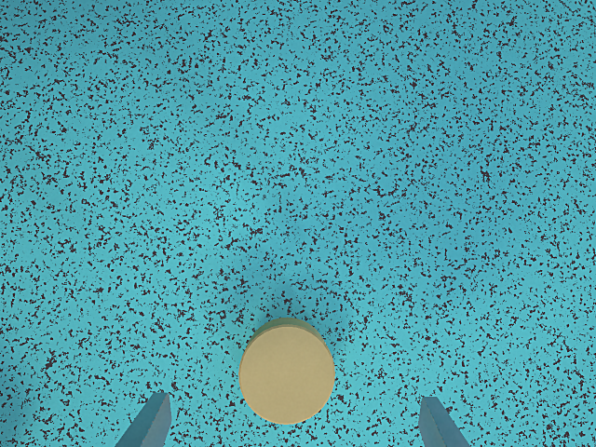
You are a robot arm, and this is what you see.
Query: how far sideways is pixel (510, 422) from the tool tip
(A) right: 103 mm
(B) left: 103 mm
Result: (A)
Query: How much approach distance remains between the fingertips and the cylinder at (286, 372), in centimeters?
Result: 2.1 cm
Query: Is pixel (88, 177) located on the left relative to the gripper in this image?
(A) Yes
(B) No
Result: (A)
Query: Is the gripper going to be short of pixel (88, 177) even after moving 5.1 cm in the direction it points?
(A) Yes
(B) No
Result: (A)
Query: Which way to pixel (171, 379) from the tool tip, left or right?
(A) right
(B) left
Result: (B)
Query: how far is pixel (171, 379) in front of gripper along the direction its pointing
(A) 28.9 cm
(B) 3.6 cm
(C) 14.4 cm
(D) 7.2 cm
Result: (B)
